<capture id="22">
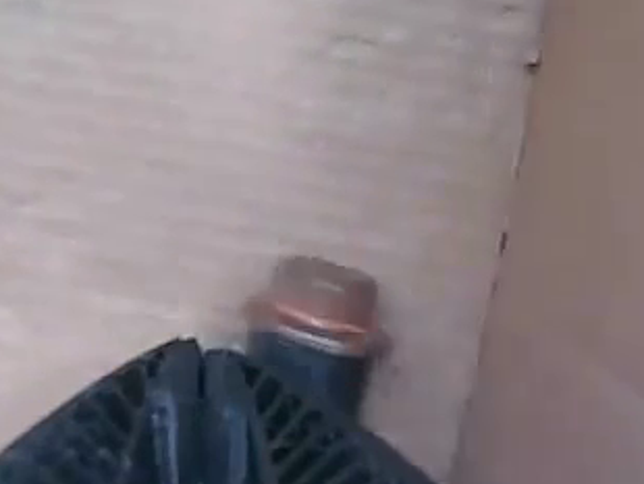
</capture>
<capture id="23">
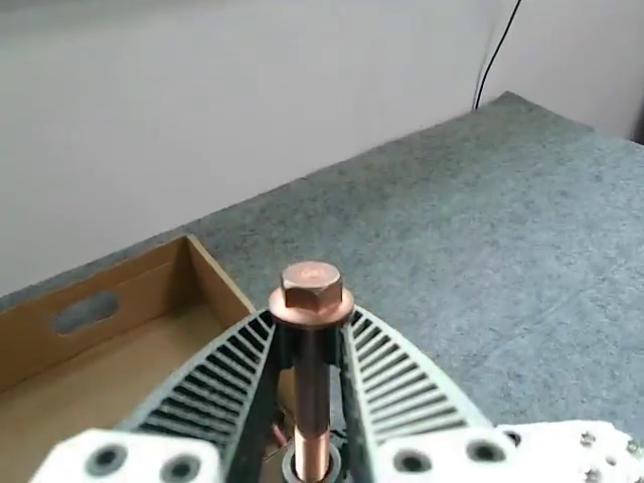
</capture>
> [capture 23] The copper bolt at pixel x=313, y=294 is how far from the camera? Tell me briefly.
Estimated at 10.6 centimetres.
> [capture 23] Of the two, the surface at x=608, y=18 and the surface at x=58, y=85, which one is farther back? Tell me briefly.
The surface at x=608, y=18 is further.
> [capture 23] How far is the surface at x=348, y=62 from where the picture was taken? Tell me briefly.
Approximately 50.2 centimetres.
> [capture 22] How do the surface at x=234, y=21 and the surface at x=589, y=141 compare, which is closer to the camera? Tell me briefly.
The surface at x=589, y=141, I think.
